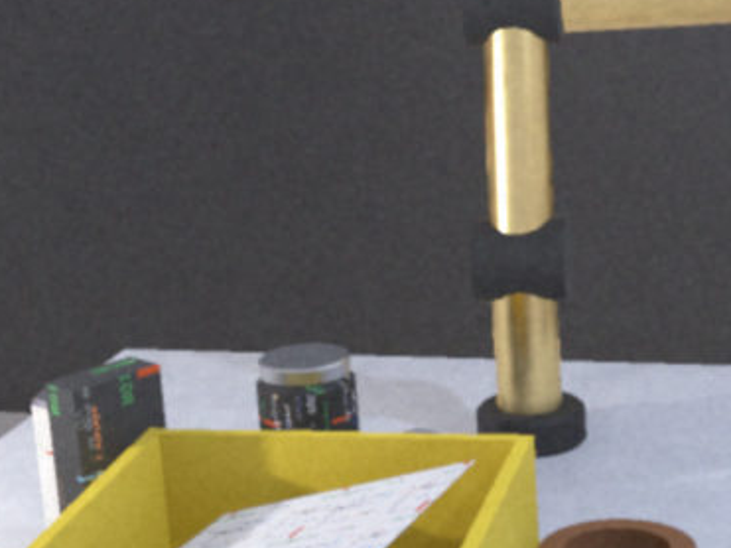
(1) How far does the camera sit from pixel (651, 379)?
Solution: 6.3 feet
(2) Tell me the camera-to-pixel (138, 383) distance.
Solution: 4.9 feet
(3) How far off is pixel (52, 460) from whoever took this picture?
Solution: 5.1 feet
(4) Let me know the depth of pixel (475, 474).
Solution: 4.8 feet
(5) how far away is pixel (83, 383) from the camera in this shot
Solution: 4.9 feet
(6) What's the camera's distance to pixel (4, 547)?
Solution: 5.3 feet
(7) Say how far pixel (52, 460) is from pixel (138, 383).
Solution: 0.4 feet
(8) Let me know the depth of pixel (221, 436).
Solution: 4.9 feet
